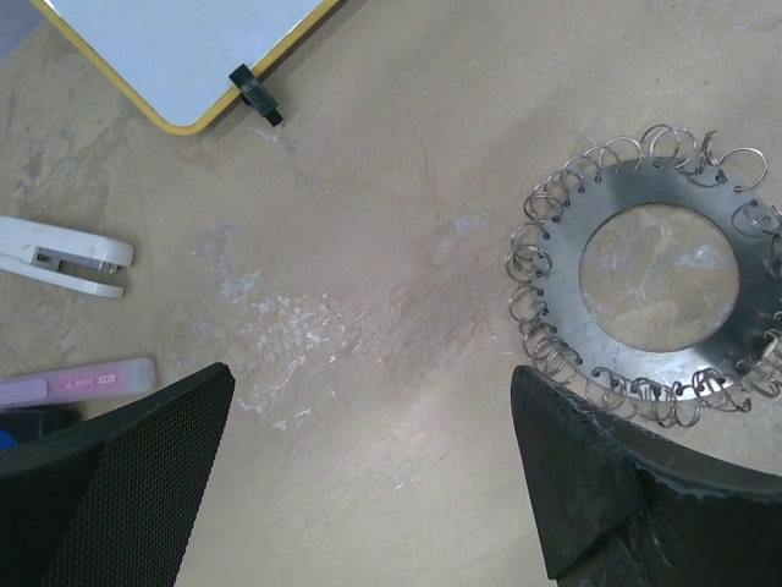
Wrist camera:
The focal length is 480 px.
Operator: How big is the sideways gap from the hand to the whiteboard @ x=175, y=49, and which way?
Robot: It comes to 5.0 inches left.
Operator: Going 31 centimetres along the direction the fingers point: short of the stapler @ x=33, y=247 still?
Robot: No
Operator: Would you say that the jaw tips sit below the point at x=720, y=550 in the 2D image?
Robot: No.
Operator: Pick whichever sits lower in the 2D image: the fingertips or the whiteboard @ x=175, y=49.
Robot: The fingertips are lower in the 2D image.
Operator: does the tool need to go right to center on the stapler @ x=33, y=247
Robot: No
